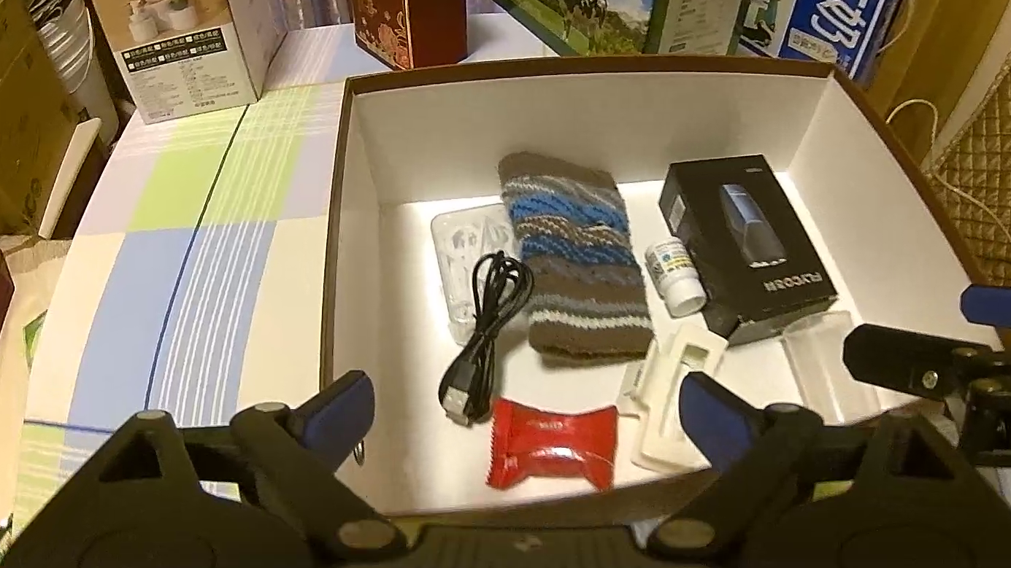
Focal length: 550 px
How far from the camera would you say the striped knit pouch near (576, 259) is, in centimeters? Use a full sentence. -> Looking through the camera, the striped knit pouch near (576, 259) is about 32.2 cm away.
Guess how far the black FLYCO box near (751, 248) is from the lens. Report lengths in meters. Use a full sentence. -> The distance from the camera to the black FLYCO box near (751, 248) is 0.321 m.
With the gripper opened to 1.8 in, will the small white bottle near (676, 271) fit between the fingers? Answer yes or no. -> yes
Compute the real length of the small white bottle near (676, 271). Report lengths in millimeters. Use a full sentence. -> From one end to the other, the small white bottle near (676, 271) is roughly 50 mm.
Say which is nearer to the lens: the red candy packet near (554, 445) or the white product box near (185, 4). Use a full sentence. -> Checking the red candy packet near (554, 445) against the white product box near (185, 4), the one with less depth is the red candy packet.
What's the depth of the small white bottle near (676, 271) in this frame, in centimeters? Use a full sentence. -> The small white bottle near (676, 271) appears at a camera distance of 33.2 cm.
